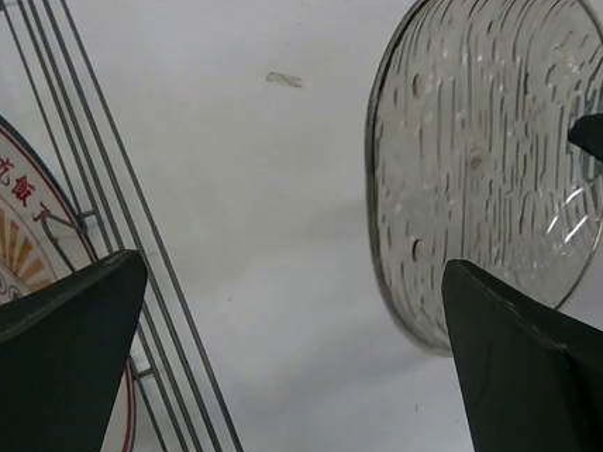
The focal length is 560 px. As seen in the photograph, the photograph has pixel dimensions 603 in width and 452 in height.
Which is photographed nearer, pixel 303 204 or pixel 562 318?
pixel 562 318

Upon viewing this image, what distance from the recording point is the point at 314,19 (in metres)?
0.484

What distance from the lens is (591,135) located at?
0.241 m

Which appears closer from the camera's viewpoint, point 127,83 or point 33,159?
point 33,159

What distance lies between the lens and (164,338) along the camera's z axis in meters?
0.371

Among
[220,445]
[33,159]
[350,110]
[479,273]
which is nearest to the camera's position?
[479,273]

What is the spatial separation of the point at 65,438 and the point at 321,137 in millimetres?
363

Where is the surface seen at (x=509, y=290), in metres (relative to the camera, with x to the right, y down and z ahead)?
(0.044, 0.014, 0.116)

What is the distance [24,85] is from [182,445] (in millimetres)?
276

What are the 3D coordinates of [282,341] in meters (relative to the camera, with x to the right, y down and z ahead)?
(-0.013, 0.080, 0.390)

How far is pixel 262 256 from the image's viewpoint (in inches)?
15.95

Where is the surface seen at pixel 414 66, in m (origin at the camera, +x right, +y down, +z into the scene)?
(0.038, -0.053, 0.182)

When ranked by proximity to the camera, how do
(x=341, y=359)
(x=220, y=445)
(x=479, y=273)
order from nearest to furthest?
(x=479, y=273) < (x=220, y=445) < (x=341, y=359)

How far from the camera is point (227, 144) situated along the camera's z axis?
426 millimetres

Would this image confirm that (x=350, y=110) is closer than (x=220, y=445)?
No

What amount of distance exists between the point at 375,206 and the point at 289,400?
233mm

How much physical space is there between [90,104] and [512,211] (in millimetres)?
313

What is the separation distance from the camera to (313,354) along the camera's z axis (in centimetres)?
39.2

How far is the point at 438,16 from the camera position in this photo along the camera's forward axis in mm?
183

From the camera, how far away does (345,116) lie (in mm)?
460

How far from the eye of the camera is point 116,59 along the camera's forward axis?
0.425 m

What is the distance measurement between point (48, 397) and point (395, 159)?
0.125 metres

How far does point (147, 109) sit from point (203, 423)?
0.230 metres
